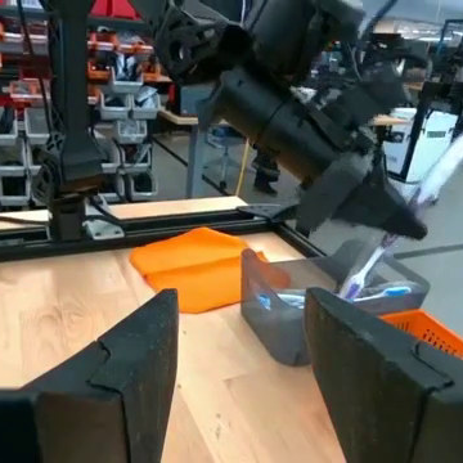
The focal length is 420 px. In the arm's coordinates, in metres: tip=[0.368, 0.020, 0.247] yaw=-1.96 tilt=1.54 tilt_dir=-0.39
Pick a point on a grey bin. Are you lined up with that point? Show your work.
Grey bin: pixel (278, 329)
Where the gripper would land if it went straight down: below the image
Offset right in the image ≈ 0.082 m
Offset up in the image ≈ 0.284 m
Image right, in the arm's axes = (cos(yaw), sin(yaw)) = (cos(-1.96), sin(-1.96)) = (-0.379, -0.925)
Image up, in the arm's axes = (-sin(yaw), cos(yaw)) = (0.925, -0.379)
Move = offset right × image right + offset up × image up = 0.082 × (-0.379, -0.925) + 0.284 × (0.925, -0.379) = (0.232, -0.183) m
Goal = tip + move = (0.368, 0.020) + (0.232, -0.183) = (0.600, -0.163) m
Distance to move = √(0.232² + (-0.183)²) = 0.295 m
Lined up (within 0.02 m)? 0.295 ≥ 0.02, so no
